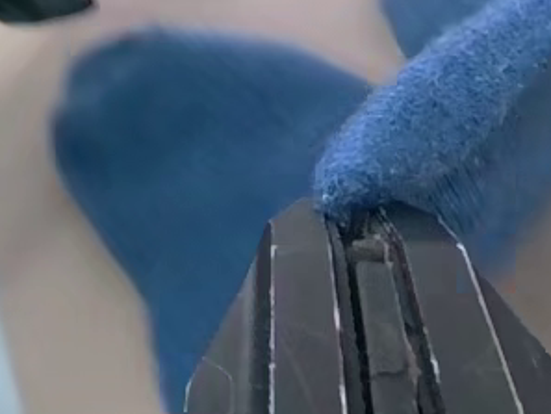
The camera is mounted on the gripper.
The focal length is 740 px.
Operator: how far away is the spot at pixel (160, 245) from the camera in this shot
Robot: 18.2 centimeters.
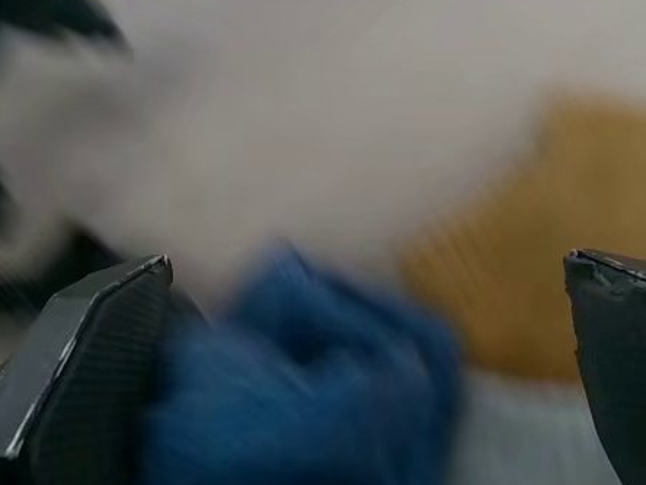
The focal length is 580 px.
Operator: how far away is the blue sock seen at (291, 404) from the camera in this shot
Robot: 8.4 centimeters.
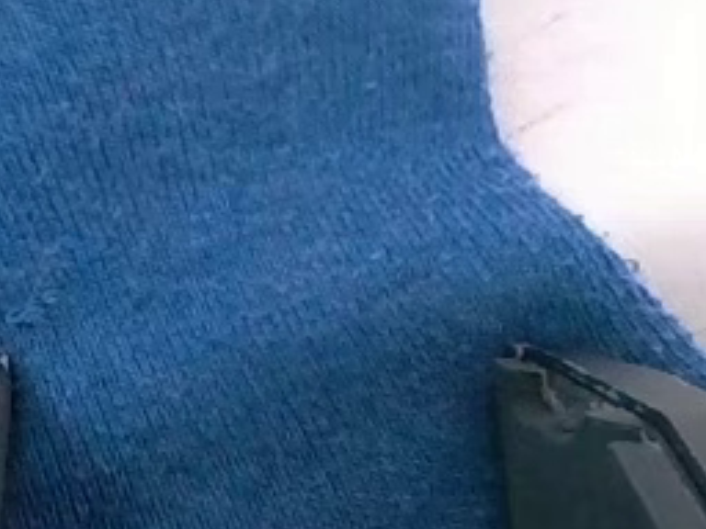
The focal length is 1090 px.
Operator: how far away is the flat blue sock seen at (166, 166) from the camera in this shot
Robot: 10.5 centimeters.
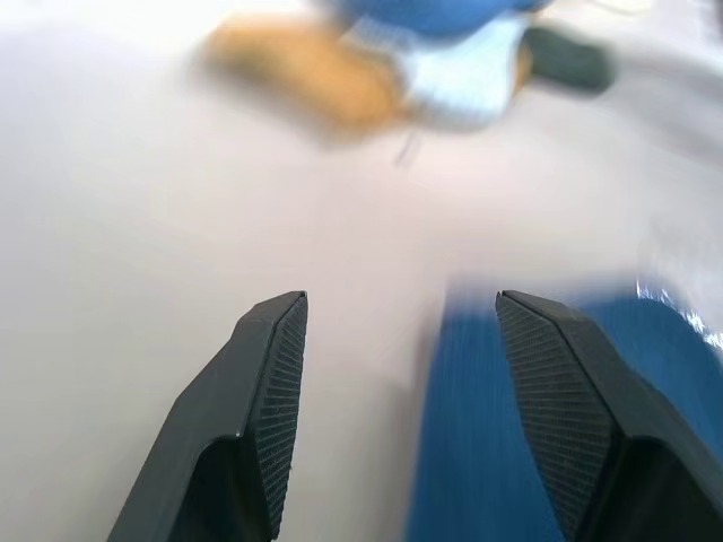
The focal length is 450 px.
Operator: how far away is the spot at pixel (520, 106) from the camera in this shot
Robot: 23.4 centimeters.
